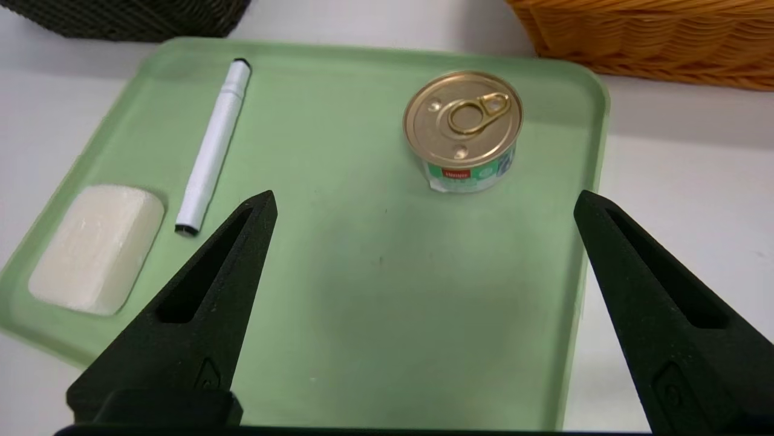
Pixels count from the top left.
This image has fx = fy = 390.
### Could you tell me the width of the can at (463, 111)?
~6.4 cm

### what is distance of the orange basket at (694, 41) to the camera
~19.0 cm

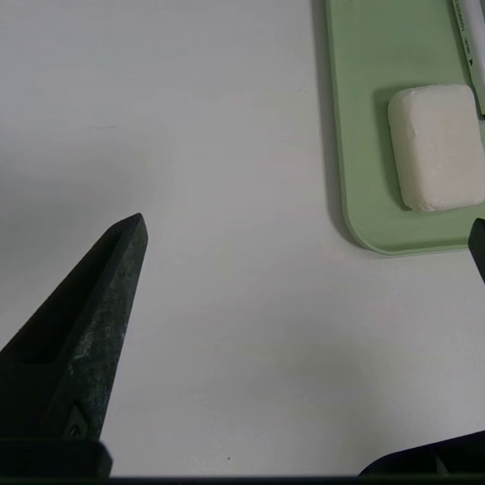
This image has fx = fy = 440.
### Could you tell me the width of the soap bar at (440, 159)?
~6.1 cm

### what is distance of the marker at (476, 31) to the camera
~32.1 cm

